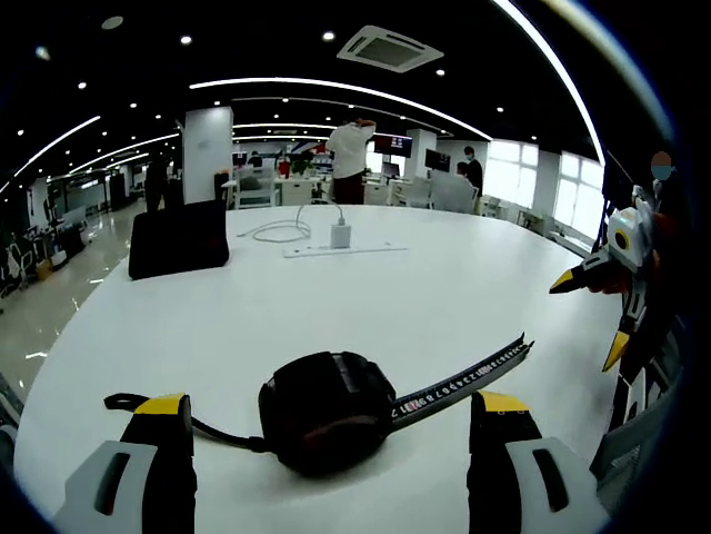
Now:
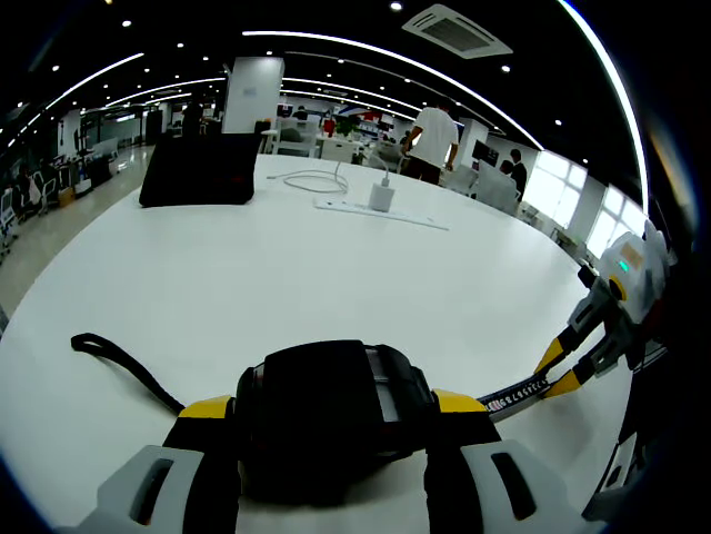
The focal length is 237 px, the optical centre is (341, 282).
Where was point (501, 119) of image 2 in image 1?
[446, 122]
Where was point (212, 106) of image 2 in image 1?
[170, 164]
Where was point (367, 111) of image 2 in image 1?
[318, 144]
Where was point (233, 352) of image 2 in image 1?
[245, 386]
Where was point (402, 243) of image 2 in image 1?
[365, 272]
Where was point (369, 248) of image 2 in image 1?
[336, 284]
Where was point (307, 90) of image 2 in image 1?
[258, 134]
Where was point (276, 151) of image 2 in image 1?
[238, 202]
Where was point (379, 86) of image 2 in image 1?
[325, 117]
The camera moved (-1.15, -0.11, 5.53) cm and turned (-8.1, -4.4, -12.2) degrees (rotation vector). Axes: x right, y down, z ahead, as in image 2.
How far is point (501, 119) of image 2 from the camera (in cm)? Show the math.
Same point in image 1: (446, 122)
Lens distortion: too large to triangulate
Depth by eye ≈ 382.1 cm
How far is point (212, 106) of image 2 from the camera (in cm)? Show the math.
Same point in image 1: (170, 164)
Lens distortion: too large to triangulate
Depth by eye ≈ 386.8 cm
